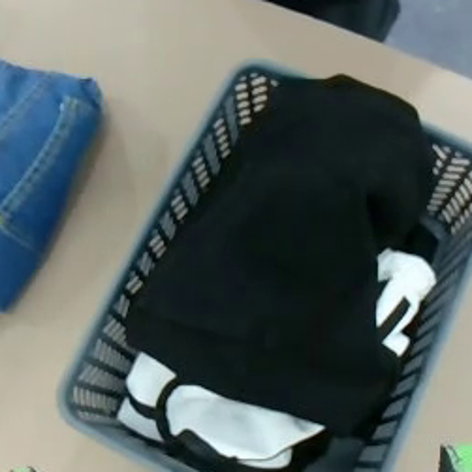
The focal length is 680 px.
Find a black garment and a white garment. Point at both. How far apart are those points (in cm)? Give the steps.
Black garment: pixel (258, 303), depth ≈ 40.3 cm
White garment: pixel (258, 435), depth ≈ 43.9 cm
Gap across the image ≈ 8.6 cm
Depth gap = 43.9 - 40.3 = 3.6 cm
Total distance = √(gap across the image² + depth gap²) = √(8.6² + 3.6²) = 9.3 cm
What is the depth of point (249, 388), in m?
0.403
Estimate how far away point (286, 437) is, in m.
0.441
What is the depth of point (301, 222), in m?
0.403
